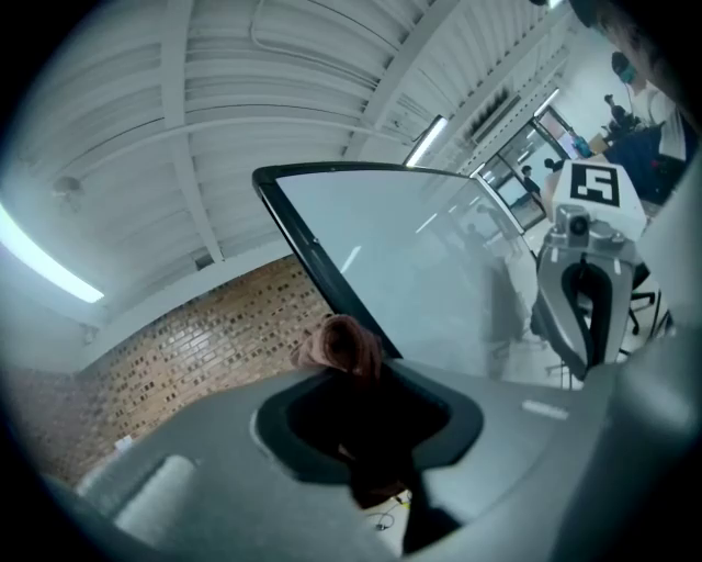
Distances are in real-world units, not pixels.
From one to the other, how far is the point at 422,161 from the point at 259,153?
2.216 metres

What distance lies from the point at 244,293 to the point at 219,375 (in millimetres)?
760

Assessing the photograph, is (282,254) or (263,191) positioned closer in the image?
(263,191)

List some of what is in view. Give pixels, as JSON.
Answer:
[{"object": "cloth", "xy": [342, 343]}]

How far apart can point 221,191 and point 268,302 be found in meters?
1.053

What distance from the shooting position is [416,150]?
1672mm

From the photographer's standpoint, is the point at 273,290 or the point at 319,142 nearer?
the point at 319,142

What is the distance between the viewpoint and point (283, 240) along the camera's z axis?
1.793 metres

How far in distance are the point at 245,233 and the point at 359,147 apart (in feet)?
4.755

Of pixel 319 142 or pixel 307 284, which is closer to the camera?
pixel 319 142

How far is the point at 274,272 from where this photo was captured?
1610mm

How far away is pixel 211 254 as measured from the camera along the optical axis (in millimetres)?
1234

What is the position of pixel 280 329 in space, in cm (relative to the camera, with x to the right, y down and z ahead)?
(-73.4, 44.4, 143.1)

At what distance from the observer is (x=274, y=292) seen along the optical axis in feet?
5.040

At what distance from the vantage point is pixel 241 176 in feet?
3.352

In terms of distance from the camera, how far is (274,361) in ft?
4.246

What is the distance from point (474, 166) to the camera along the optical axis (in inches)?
104.38

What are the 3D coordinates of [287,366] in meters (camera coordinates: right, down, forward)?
(-0.638, 0.752, 1.331)
